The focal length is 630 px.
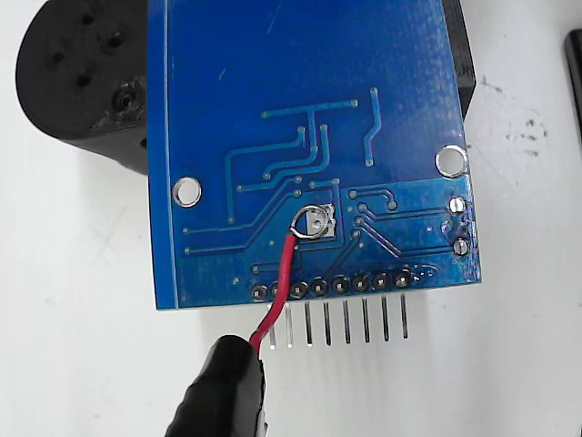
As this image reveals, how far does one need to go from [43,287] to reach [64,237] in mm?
26

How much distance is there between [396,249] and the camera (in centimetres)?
15.7

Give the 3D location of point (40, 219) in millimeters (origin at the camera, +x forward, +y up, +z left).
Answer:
(264, 0, 123)

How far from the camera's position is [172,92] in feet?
0.558

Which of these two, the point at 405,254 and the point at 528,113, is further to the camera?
the point at 528,113

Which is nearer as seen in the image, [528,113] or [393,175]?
[393,175]

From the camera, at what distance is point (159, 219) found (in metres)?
0.168

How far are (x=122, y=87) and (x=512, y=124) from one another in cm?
14.8

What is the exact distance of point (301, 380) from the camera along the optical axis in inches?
9.37

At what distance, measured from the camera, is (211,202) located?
0.544 feet

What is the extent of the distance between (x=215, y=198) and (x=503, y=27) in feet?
0.485

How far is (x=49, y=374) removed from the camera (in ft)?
0.841

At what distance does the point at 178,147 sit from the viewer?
168mm

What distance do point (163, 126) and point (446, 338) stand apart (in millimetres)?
132

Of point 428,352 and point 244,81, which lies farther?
point 428,352

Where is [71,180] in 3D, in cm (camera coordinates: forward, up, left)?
(26.3, 1.8, 10.6)

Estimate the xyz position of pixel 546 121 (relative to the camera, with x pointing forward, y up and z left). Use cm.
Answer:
(23.2, 4.0, -9.6)

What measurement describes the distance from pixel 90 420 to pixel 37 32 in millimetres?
167

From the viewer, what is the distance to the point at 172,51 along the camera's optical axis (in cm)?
17.1

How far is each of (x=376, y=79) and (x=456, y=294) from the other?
103 mm

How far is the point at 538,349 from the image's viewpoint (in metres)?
0.224
